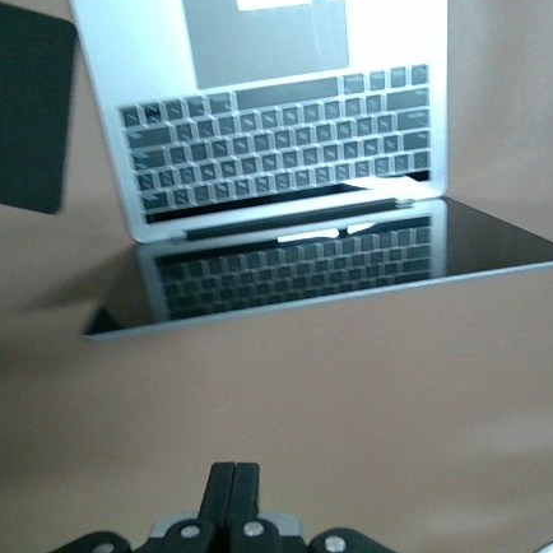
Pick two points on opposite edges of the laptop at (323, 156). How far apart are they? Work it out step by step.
True size ≈ 30.5 cm
Opposite edges: (111, 156), (445, 156)
Size in the image = 445 − 111 = 334 px
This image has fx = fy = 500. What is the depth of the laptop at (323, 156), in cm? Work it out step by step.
Depth = focal length × true size ÷ size in the image = 500 × 30.5 ÷ 334 = 45.7 cm
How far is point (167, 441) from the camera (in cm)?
55.7
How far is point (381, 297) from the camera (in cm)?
51.5
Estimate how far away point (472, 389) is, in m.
0.571
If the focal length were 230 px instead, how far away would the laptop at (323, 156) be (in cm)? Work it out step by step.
Depth = focal length × true size ÷ size in the image = 230 × 30.5 ÷ 334 = 21.0 cm
